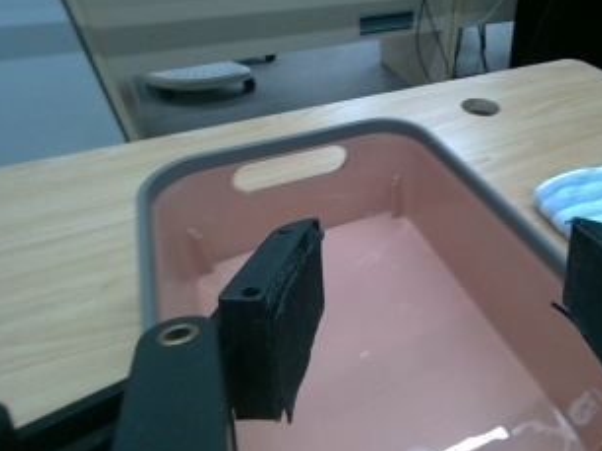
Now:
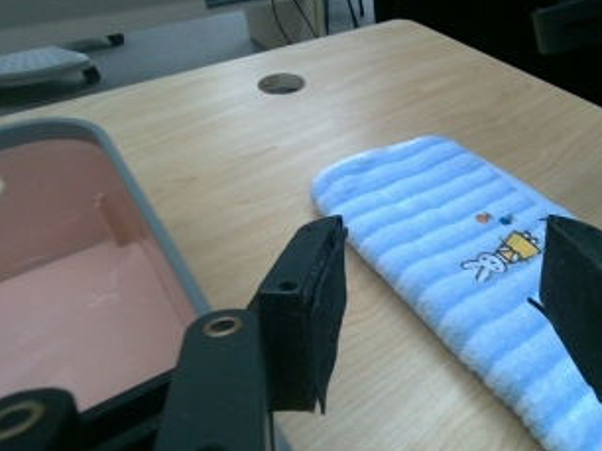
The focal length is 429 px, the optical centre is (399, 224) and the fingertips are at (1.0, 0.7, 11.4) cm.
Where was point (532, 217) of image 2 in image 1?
out of view
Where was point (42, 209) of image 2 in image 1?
[359, 181]
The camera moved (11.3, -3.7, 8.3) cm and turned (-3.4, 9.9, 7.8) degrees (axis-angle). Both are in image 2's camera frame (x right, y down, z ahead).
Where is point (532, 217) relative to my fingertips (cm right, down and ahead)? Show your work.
In image 1: out of view, so can't triangulate
Estimated depth ≈ 30.1 cm
Right of the camera = (x - centre x) · depth / focal length = (532 - 399) · 30.1 / 429 = 9.3 cm
Down from the camera = (y - centre y) · depth / focal length = (217 - 224) · 30.1 / 429 = -0.5 cm
From the fingertips = (right, down, depth) - fingertips = (9.3, -0.5, 30.1) - (1.0, 0.7, 11.4) = (8.3, -1.2, 18.7) cm
Would the fingertips close on that exact spot? no
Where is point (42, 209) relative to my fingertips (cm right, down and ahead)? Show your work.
In image 1: (359, 181)
Lens distortion: small
With the camera's turn undone = (359, 181) rotated by (3.4, -9.9, -7.8) degrees = (274, 165)
Parallax in x = 274 - 42 = 232 px
Pixels from centre = 274 - 399 = -125 px
Depth = (focal length · move right - pixels from centre · move ahead) / parallax = (429 · 11.3 - (-125) · 8.3) / 232 = (4847.7 - (-1037.5)) / 232 = 5885.2 / 232 = 25.4 cm
Right of the camera ≈ -21.5 cm
Down from the camera ≈ -0.9 cm
From the fingertips = (right, down, depth) - fingertips = (-21.5, -0.9, 25.4) - (1.0, 0.7, 11.4) = (-22.5, -1.6, 14.0) cm
Would the fingertips close on that exact spot? no
